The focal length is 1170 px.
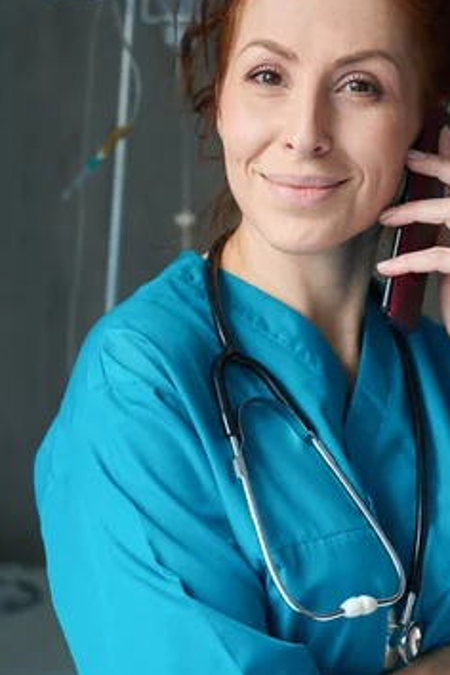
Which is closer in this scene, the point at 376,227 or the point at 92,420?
the point at 92,420

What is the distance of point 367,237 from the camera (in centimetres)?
125

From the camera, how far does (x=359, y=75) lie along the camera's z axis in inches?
44.4

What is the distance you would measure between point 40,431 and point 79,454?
60.5 inches

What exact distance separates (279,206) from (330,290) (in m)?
0.17

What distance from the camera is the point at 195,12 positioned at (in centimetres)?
136

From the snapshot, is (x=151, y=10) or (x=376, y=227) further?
(x=151, y=10)

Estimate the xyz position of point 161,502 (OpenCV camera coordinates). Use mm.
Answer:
(-55, 143, 1012)

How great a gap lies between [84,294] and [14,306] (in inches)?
6.1

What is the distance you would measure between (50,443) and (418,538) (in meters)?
0.37

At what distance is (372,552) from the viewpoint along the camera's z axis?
108 centimetres

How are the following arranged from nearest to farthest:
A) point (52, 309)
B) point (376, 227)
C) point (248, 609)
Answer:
point (248, 609)
point (376, 227)
point (52, 309)

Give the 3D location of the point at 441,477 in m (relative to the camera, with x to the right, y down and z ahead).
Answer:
(0.23, 0.15, 1.22)

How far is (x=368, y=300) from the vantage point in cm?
136

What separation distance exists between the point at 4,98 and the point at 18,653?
1143mm

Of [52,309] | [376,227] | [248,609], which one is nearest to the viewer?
[248,609]

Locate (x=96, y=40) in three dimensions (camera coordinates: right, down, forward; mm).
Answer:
(-276, -635, 2542)

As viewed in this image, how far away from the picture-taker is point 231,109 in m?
1.16

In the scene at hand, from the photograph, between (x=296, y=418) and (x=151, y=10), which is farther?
(x=151, y=10)

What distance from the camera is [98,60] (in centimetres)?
254

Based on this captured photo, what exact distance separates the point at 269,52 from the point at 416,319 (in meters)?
0.32

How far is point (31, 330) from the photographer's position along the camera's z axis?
8.36 feet

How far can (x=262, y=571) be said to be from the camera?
41.0 inches
